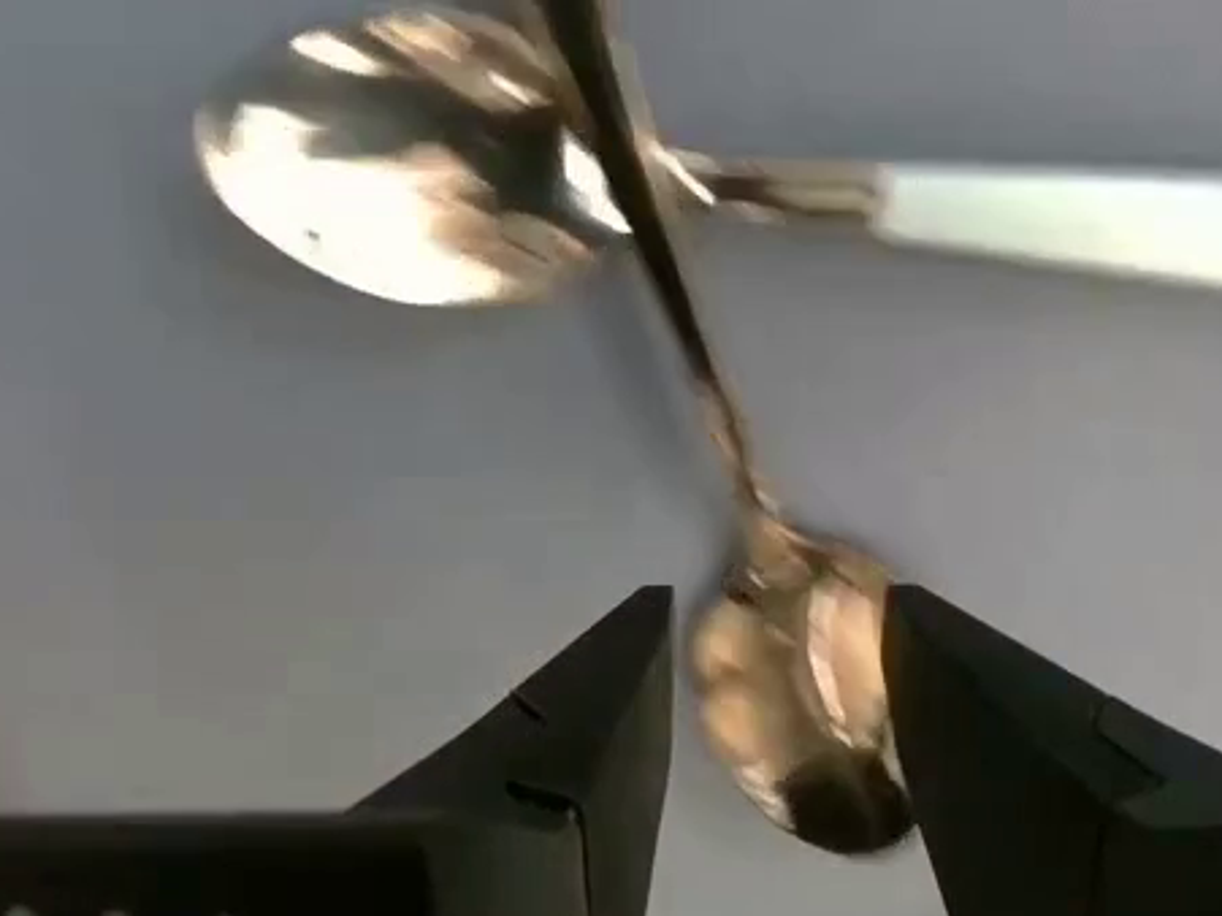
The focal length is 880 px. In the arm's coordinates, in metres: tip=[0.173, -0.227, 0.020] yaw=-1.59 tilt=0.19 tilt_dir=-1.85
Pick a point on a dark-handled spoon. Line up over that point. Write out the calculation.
Dark-handled spoon: pixel (787, 711)
Where the gripper would land: (762, 550)
Error right in the picture ≈ 0.003 m
Error up in the picture ≈ -0.026 m
Picture right, in the arm's axes = (cos(yaw), sin(yaw)) = (cos(-1.59), sin(-1.59)) = (-0.019, -1.000)
Picture up, in the arm's axes = (-sin(yaw), cos(yaw)) = (1.000, -0.019)
Move = error right × picture right + error up × picture up = 0.003 × (-0.019, -1.000) + (-0.026) × (1.000, -0.019) = (-0.026, -0.003) m
Goal = tip + move = (0.173, -0.227) + (-0.026, -0.003) = (0.147, -0.230) m
Length of the move = √((-0.026)² + (-0.003)²) = 0.026 m
Lined up before the move (within 0.02 m)? 0.026 ≥ 0.02, so no
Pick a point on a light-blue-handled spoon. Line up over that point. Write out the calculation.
Light-blue-handled spoon: pixel (1144, 229)
Where the gripper would land: (762, 550)
Error right in the picture ≈ 0.049 m
Error up in the picture ≈ 0.047 m
Picture right, in the arm's axes = (cos(yaw), sin(yaw)) = (cos(-1.59), sin(-1.59)) = (-0.019, -1.000)
Picture up, in the arm's axes = (-sin(yaw), cos(yaw)) = (1.000, -0.019)
Move = error right × picture right + error up × picture up = 0.049 × (-0.019, -1.000) + 0.047 × (1.000, -0.019) = (0.046, -0.050) m
Goal = tip + move = (0.173, -0.227) + (0.046, -0.050) = (0.219, -0.277) m
Length of the move = √(0.046² + (-0.050)²) = 0.068 m
Lined up before the move (within 0.02 m)? 0.068 ≥ 0.02, so no
